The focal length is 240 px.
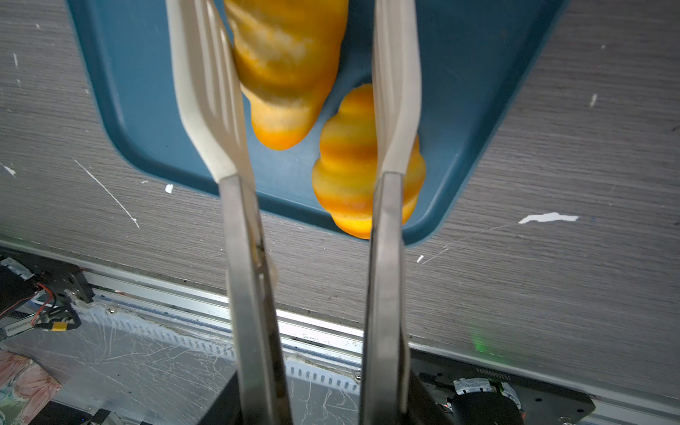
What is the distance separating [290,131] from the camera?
12.7 centimetres

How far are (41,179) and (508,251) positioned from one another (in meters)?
0.448

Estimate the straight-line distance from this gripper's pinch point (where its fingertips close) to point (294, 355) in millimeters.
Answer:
246

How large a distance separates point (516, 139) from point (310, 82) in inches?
5.21

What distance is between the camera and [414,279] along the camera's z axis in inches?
8.55

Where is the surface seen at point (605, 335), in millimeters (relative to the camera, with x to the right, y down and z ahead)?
(245, 98, 207)

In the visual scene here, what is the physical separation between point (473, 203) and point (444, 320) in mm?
122

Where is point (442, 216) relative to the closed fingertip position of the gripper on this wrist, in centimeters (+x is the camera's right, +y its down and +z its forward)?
(8.5, -4.9, 7.4)

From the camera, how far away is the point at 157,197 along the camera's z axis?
229 mm

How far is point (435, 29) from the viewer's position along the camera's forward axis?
0.414 ft

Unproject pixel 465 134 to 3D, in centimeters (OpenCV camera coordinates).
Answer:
(8.8, -4.7, 14.9)

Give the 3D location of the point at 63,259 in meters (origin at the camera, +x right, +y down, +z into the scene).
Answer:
(-0.340, 0.054, 0.309)

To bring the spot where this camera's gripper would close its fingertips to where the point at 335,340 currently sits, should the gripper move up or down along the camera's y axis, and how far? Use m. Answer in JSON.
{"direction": "down", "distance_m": 0.088}

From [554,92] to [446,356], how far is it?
0.794 feet

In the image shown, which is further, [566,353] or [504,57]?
[566,353]

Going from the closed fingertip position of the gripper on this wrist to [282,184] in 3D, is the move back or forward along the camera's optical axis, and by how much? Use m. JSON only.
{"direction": "forward", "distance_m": 0.096}

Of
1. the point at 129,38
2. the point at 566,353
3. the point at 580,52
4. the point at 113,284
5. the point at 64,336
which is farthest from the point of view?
the point at 64,336

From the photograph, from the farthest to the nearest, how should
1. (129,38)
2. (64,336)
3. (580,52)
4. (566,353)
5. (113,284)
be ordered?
1. (64,336)
2. (113,284)
3. (566,353)
4. (129,38)
5. (580,52)

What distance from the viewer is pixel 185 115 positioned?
0.069 m

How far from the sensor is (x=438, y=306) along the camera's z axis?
22.7 centimetres

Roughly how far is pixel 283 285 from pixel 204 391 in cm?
31.4

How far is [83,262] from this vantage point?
1.001 ft

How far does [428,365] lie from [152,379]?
1.573ft

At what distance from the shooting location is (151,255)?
0.274 meters

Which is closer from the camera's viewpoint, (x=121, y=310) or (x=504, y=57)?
(x=504, y=57)

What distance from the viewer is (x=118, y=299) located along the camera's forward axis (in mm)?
330

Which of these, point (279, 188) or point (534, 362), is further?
point (534, 362)
